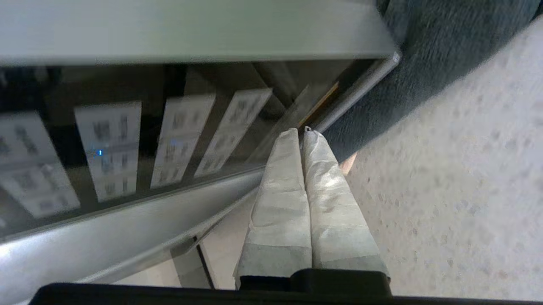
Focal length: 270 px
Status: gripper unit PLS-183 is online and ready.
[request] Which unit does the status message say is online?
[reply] The status message says unit PLS-183 is online.
[request] Compute the norm of the vector from the point at (424, 64) to the spot at pixel (373, 140).
[reply] A straight line from the point at (424, 64) to the spot at pixel (373, 140) would be 4.9 cm long.
[request] What's the distance from my viewpoint to the point at (424, 64)?
[reply] Relative to the camera, the point at (424, 64) sits at a depth of 12.1 cm.
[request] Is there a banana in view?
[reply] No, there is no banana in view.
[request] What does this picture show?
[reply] A gripper with two pale, tape-wrapped fingers points toward a silver-framed appliance with a glossy dark panel, beside a dark grey cloth and a speckled light surface.
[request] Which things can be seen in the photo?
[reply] Gripper fingers, a silver-framed dark glossy panel, dark grey fabric, a speckled surface
[request] Measure the spot at pixel (422, 284) to the spot at pixel (508, 281), straight line.
[reply] The direct distance between the spot at pixel (422, 284) and the spot at pixel (508, 281) works out to 4.2 cm.
[request] 7 cm — is the spot at pixel (447, 103) closer than that to the camera?
[reply] No.
